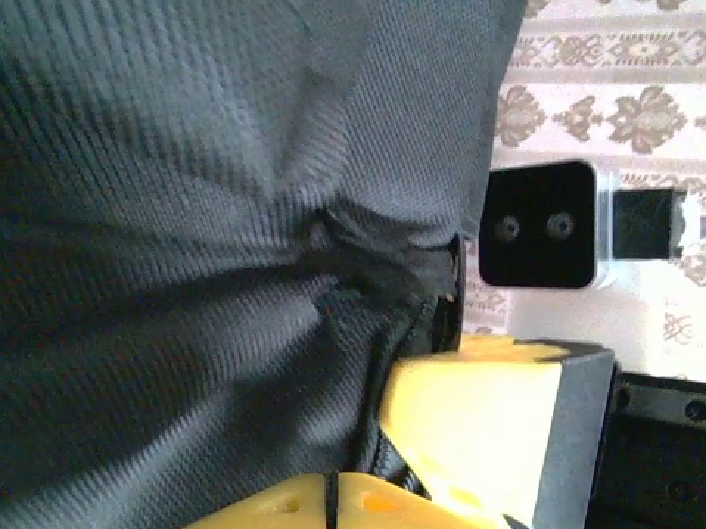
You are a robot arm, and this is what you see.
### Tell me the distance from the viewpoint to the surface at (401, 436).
11.8 cm.

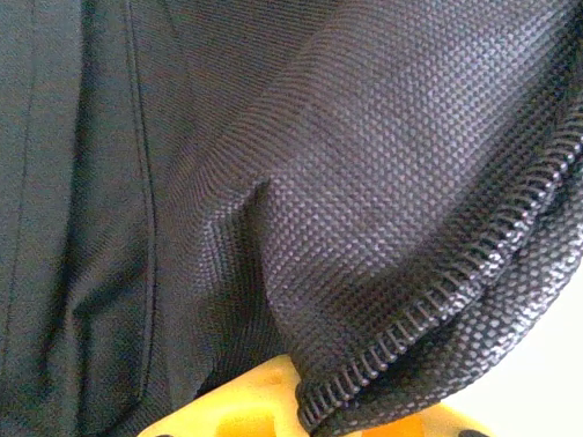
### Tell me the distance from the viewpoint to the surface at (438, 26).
6.5 cm.

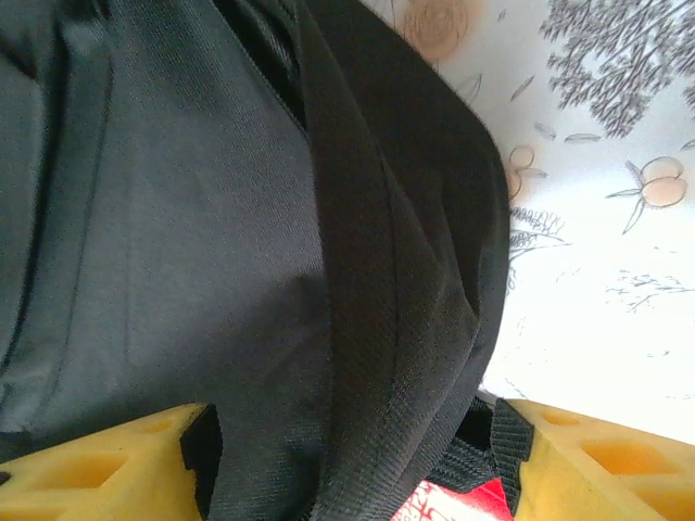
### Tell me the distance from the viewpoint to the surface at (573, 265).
14.7 cm.

